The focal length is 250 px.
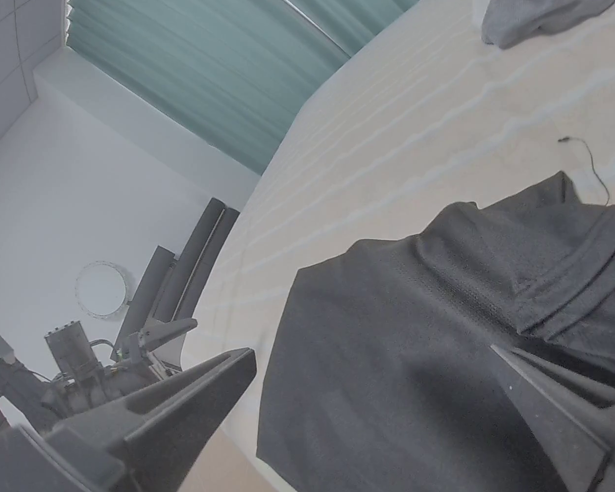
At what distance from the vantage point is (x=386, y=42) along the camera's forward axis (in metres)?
0.68

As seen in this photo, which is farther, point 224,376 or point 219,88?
point 219,88

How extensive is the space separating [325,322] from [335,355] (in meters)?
0.04

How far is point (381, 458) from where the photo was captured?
4.59 inches

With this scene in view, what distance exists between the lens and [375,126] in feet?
1.21

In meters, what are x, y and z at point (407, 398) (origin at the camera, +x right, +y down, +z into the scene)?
(0.051, 0.085, 0.121)

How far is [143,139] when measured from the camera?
2102mm

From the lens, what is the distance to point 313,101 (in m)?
1.16

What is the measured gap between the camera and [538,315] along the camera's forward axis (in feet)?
0.27

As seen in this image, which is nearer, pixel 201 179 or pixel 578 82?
pixel 578 82

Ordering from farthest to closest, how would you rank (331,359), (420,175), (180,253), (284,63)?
(180,253) → (284,63) → (420,175) → (331,359)

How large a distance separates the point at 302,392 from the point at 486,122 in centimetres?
28.8

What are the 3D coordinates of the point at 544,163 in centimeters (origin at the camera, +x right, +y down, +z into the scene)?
(15.2, -5.3, 11.4)

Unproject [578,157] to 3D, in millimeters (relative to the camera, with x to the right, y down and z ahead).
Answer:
(163, -53, 92)

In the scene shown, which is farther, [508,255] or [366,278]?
[366,278]

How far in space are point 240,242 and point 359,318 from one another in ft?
2.05

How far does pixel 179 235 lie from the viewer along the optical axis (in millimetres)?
2199

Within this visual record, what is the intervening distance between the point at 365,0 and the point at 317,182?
4.297 feet

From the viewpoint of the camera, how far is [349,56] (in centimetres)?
129.6

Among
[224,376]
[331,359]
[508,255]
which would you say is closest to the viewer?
[224,376]

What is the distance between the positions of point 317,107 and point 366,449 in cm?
104.7

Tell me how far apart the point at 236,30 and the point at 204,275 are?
73.12 inches

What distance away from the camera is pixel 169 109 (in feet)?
7.07
